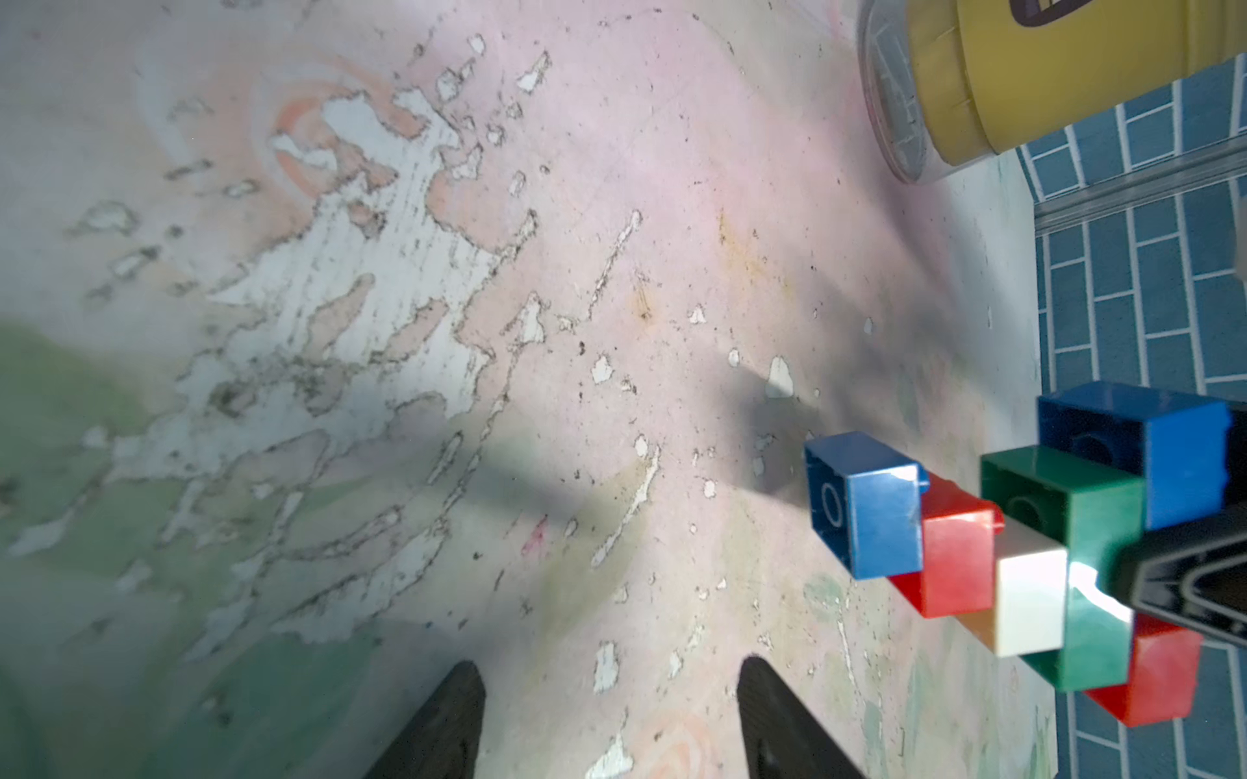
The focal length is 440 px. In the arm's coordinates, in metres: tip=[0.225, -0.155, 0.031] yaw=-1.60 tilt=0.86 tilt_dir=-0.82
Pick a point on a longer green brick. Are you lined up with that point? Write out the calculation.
Longer green brick: at (1073, 514)
Where the gripper would land if lowered vertically: (558, 636)
Error right in the picture ≈ 0.102 m
Error up in the picture ≈ 0.028 m
Picture right, in the arm's axes = (cos(yaw), sin(yaw)) = (cos(-1.60), sin(-1.60)) = (-0.029, -1.000)
Picture up, in the arm's axes = (-sin(yaw), cos(yaw)) = (1.000, -0.029)
Move = error right · picture right + error up · picture up = 0.102 · (-0.029, -1.000) + 0.028 · (1.000, -0.029) = (0.025, -0.103) m
New position = tip + move = (0.225, -0.155) + (0.025, -0.103) = (0.250, -0.258) m
Distance to move = √(0.025² + (-0.103)²) = 0.106 m
Lined up (within 0.02 m)? 0.106 ≥ 0.02, so no
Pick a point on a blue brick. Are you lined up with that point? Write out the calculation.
Blue brick: at (868, 504)
Where the gripper would land if lowered vertically: (558, 636)
Error right in the picture ≈ 0.057 m
Error up in the picture ≈ 0.031 m
Picture right, in the arm's axes = (cos(yaw), sin(yaw)) = (cos(-1.60), sin(-1.60)) = (-0.029, -1.000)
Picture up, in the arm's axes = (-sin(yaw), cos(yaw)) = (1.000, -0.029)
Move = error right · picture right + error up · picture up = 0.057 · (-0.029, -1.000) + 0.031 · (1.000, -0.029) = (0.029, -0.058) m
New position = tip + move = (0.225, -0.155) + (0.029, -0.058) = (0.254, -0.213) m
Distance to move = √(0.029² + (-0.058)²) = 0.065 m
Lined up (within 0.02 m)? 0.065 ≥ 0.02, so no
